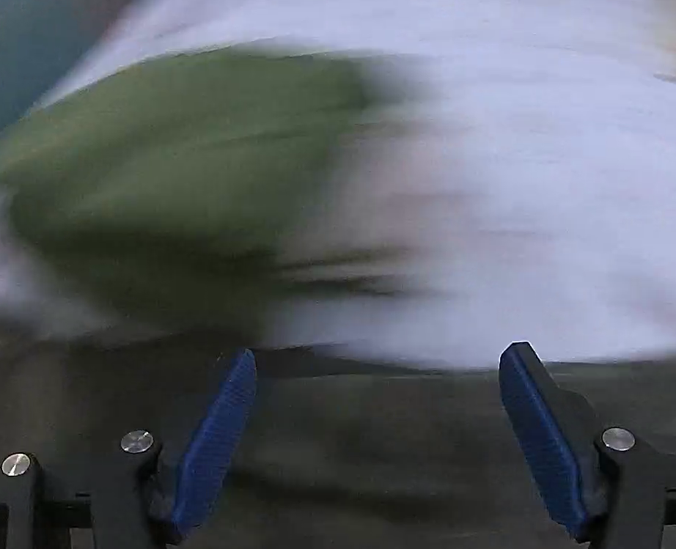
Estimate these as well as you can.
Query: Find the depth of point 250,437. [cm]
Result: approx. 24.8 cm
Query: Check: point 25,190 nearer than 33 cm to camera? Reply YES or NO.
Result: YES
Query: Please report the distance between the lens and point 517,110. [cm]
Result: approx. 34.2 cm
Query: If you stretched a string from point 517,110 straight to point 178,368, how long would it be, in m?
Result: approx. 0.329 m
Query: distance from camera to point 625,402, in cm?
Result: approx. 20.6 cm
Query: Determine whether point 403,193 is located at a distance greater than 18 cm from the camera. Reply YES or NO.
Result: YES
